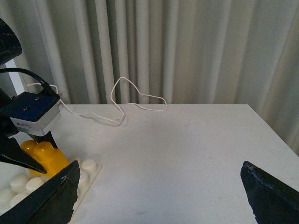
Relative to the jaws, the side-to-side position of the yellow block at x=46, y=154 is 0.143 m to the left.
The fingertips would draw even with the yellow block at x=46, y=154 after a forward move of 0.144 m.
